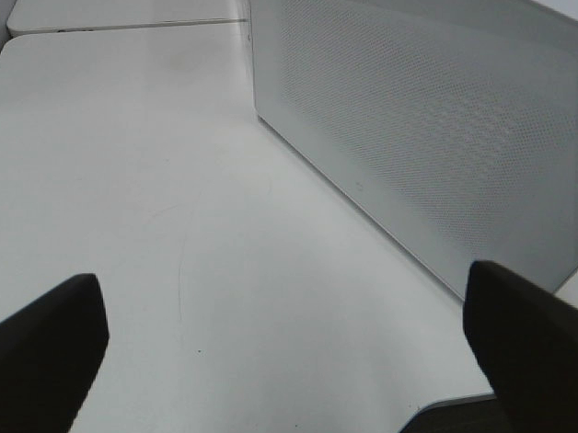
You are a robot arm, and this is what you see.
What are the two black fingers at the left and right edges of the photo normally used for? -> Gripping and picking up objects
Using depth, how far is point column 406, row 341 from point column 290, row 154? -> About 0.233m
Is point column 406, row 341 nearer the camera than the spot at column 426, row 126 is? -> No
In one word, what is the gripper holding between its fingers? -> Nothing
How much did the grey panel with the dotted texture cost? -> Can't tell from the photo
Report the point-to-point distance between the spot at column 426, row 126 and point column 568, row 12. -> About 0.118m
What distance is point column 312, row 345 from the camera at? -> About 0.373m
